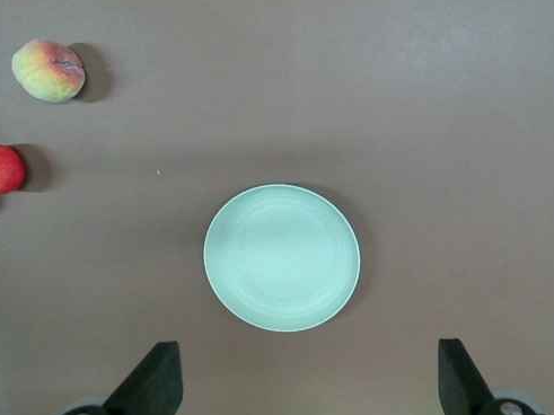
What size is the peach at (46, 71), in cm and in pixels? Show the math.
Physical size: about 7.5 cm
Opposite edges: (27, 91), (69, 49)
Apparent size = sqrt((69 - 27)^2 + (91 - 49)^2) = 59 px
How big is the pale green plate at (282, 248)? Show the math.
Physical size: about 22.3 cm
Opposite edges: (204, 257), (359, 257)
Apparent size = 359 - 204 = 155 px
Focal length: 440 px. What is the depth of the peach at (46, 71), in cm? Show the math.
Distance from the camera = focal length * physical size / apparent size = 440 * 7.5 / 59 = 55.9 cm
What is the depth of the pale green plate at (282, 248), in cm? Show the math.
Distance from the camera = focal length * physical size / apparent size = 440 * 22.3 / 155 = 63.3 cm
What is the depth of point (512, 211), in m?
0.611
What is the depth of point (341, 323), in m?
0.664
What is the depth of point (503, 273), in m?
0.632
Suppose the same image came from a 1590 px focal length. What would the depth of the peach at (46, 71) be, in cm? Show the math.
Distance from the camera = focal length * physical size / apparent size = 1590 * 7.5 / 59 = 202.1 cm
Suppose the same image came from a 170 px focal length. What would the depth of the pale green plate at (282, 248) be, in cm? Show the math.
Distance from the camera = focal length * physical size / apparent size = 170 * 22.3 / 155 = 24.5 cm
